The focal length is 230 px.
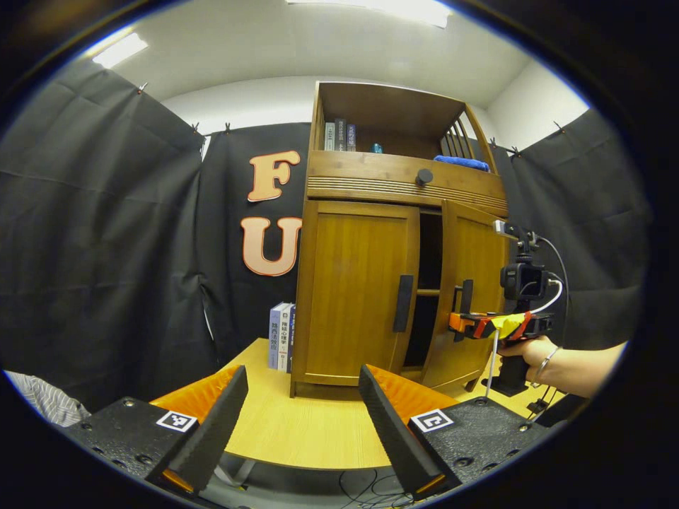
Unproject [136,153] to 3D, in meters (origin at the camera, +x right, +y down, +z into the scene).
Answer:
(-0.794, -0.484, 0.543)

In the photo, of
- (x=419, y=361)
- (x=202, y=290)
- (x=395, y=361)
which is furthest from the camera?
(x=202, y=290)

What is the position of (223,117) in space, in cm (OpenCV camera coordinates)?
(-73.8, -108.1, 112.8)

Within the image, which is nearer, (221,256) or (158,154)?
(158,154)

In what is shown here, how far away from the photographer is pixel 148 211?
69.1 cm

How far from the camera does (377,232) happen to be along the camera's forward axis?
52.3cm

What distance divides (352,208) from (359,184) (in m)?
0.08

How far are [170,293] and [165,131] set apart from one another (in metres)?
0.92

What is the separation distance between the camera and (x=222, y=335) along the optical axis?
107.0 centimetres

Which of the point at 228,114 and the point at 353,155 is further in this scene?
the point at 228,114

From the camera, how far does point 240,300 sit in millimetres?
1100

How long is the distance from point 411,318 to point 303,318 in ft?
0.84

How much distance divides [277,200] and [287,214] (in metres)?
0.10

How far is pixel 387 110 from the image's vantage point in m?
0.76

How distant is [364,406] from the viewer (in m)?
0.49

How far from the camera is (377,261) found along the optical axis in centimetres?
51.9

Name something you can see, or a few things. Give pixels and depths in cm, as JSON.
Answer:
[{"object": "wooden shoe cabinet", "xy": [399, 184], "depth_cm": 52.9}]

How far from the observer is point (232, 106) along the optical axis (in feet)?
3.74
